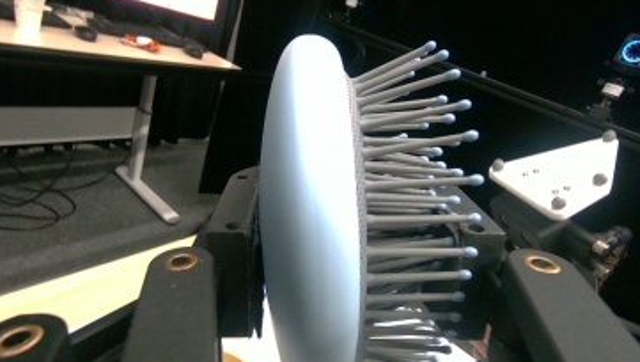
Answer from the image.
The depth of the point at (x=78, y=52) is 935 mm.
Seen from the camera, the point at (x=534, y=258) lies at a depth of 74 mm.
Depth comparison of the point at (x=637, y=199) and the point at (x=107, y=7): the farther is the point at (x=107, y=7).
From where the picture was taken, the point at (x=82, y=61) is about 931 mm away.
Given the point at (x=536, y=265) and the point at (x=176, y=224), the farther one from the lens is the point at (x=176, y=224).
A straight line from the point at (x=176, y=224) to the point at (x=78, y=52) would be 910 mm long.
